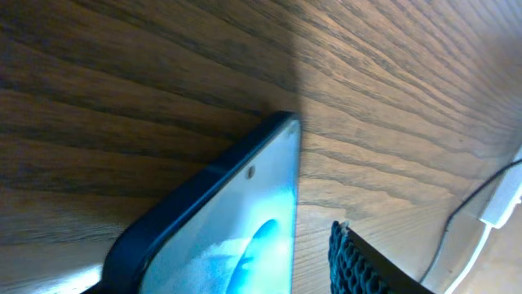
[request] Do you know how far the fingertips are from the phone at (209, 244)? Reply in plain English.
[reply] The straight-line distance between the gripper tips and the phone at (209, 244) is 26 millimeters.
